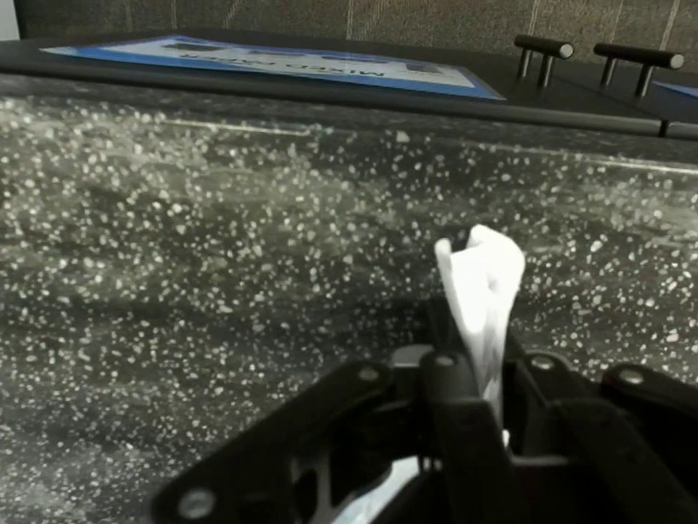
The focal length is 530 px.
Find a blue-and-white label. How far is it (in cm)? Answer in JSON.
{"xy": [119, 52], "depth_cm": 36.0}
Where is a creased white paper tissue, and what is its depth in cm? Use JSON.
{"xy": [481, 270], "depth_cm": 14.2}
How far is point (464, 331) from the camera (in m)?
0.14
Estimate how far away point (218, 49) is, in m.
0.45
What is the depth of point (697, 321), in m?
0.16
